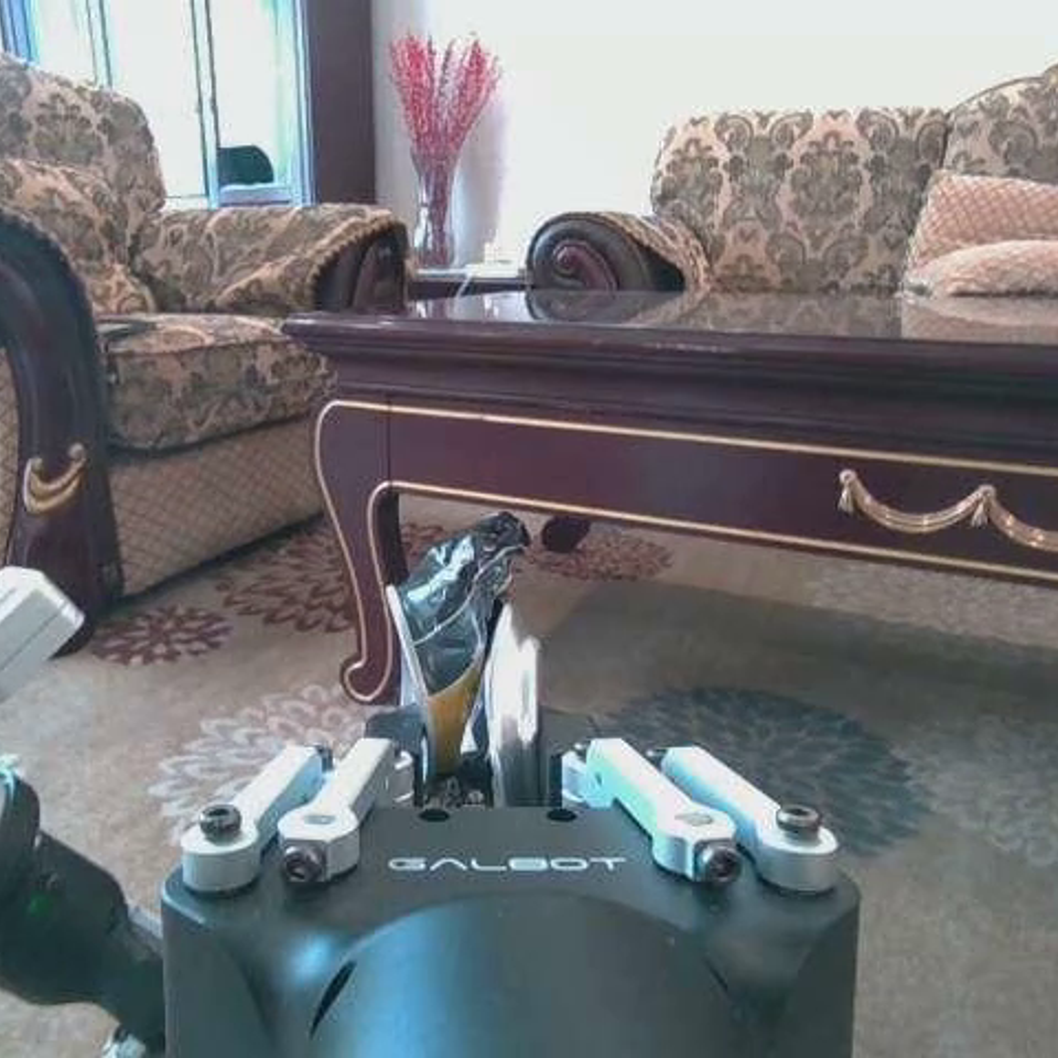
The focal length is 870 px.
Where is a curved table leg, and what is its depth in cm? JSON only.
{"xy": [364, 508], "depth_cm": 109.8}
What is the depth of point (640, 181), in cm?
287.8
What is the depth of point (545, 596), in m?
1.549
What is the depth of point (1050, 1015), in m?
0.696
